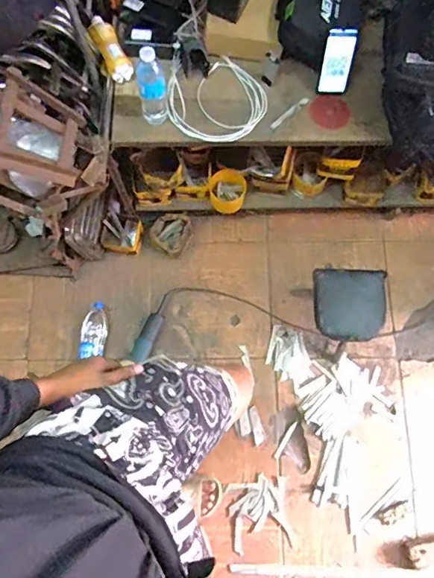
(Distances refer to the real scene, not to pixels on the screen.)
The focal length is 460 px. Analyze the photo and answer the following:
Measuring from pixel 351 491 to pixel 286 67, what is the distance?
48.60 inches

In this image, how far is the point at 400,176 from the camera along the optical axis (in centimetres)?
142.4

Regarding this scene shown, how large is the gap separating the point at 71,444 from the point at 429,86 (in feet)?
3.228

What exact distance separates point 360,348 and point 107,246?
901 mm

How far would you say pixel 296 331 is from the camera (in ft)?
4.942

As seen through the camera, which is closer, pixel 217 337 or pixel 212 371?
pixel 212 371

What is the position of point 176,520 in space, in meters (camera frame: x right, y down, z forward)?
(-0.048, 0.274, 0.539)

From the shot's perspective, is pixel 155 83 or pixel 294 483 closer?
pixel 155 83

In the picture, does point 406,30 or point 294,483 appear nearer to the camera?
point 406,30

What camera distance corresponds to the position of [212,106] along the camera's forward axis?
4.012ft

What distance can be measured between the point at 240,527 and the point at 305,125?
1158 mm

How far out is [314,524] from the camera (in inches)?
53.47

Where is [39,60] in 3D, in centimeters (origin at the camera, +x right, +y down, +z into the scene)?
(-46.5, -59.8, 119.2)

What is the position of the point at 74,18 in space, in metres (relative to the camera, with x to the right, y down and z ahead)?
(-0.319, -0.604, 1.019)

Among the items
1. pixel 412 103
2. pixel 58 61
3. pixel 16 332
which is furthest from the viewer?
pixel 16 332

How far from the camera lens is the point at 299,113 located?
1.187 meters

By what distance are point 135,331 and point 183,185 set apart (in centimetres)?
50.3

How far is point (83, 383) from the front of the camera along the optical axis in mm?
627

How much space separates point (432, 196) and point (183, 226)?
811mm

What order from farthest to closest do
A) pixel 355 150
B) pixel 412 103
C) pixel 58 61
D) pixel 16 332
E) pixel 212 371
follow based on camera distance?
pixel 16 332, pixel 355 150, pixel 58 61, pixel 412 103, pixel 212 371

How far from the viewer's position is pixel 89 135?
109.1 centimetres

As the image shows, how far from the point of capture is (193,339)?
59.04 inches

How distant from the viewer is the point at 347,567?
133.3 centimetres
